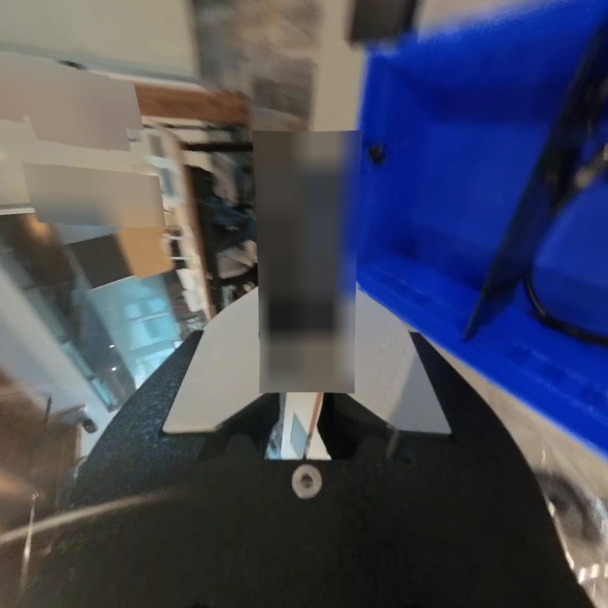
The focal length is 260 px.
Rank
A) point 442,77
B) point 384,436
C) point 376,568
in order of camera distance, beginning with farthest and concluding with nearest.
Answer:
point 442,77 > point 384,436 > point 376,568

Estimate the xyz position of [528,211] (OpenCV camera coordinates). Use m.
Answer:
(0.161, -0.066, 0.183)

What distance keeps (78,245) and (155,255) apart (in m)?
0.362

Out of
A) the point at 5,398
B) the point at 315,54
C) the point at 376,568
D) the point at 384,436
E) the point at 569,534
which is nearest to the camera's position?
the point at 376,568

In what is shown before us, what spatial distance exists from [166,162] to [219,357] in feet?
5.822

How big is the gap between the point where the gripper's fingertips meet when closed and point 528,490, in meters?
0.113

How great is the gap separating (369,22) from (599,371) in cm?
43.5

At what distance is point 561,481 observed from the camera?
261 millimetres

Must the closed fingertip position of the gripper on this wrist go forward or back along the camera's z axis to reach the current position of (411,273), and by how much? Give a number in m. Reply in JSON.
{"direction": "forward", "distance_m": 0.176}

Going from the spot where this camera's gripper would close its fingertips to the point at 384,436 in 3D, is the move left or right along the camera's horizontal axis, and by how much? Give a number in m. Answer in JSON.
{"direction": "right", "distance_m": 0.019}

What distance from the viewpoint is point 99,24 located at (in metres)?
2.264

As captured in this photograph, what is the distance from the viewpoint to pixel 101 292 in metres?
3.594

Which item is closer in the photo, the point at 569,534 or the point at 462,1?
the point at 462,1

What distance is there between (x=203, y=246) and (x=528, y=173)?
5.668ft

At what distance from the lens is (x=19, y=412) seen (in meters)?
3.732

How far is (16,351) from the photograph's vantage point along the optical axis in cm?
335.4

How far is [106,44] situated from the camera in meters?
2.343

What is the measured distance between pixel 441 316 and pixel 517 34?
0.203 meters

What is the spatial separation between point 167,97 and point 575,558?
8.349 ft

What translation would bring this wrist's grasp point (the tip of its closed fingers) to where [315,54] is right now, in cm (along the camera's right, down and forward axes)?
(5.9, -127.2, 116.7)

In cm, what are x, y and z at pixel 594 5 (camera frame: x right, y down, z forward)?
(14.0, -14.5, 12.3)

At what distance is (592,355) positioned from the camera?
0.679ft

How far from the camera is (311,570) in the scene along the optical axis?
0.130 feet

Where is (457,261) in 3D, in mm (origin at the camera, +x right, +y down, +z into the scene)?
(178, -50, 297)

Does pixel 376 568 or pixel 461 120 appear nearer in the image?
pixel 376 568

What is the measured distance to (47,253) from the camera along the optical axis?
3049mm
